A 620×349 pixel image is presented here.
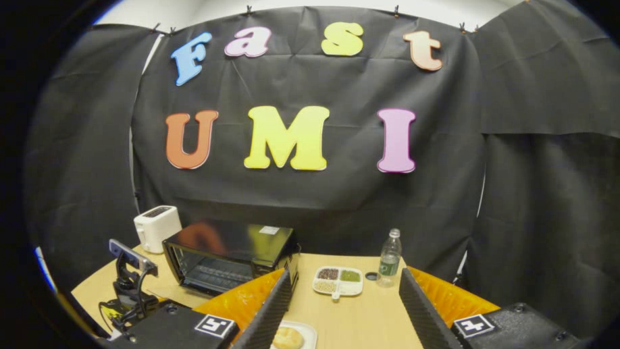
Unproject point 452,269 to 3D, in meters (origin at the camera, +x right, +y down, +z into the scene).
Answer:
(0.750, 0.577, 0.857)

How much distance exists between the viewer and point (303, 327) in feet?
1.388

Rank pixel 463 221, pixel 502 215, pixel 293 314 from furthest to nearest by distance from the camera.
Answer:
pixel 463 221 → pixel 502 215 → pixel 293 314

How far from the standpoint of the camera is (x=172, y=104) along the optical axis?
35.16 inches

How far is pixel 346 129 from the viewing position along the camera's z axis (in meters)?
0.892

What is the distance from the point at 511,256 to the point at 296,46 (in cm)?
143.8

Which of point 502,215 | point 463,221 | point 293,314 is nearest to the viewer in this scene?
point 293,314

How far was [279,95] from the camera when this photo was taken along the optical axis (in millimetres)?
909

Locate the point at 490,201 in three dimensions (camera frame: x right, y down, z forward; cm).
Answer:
(80.1, 12.5, 70.5)

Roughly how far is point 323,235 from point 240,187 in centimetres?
44.5

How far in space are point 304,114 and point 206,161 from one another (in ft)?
1.666

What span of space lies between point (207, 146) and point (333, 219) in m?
0.690

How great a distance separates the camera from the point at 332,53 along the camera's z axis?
0.870 m

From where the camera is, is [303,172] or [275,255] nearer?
[275,255]

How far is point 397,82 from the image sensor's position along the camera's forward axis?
0.840 meters

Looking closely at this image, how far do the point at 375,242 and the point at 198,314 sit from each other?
935 millimetres

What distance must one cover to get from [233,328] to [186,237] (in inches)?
23.76

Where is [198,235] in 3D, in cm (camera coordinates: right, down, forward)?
(-35.0, 20.0, 57.1)

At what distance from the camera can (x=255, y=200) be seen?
0.926m

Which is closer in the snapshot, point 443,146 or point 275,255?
point 275,255

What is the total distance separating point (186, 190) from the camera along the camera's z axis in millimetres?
927

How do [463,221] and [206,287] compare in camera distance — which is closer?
[206,287]

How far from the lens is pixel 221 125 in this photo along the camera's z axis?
90.4 cm
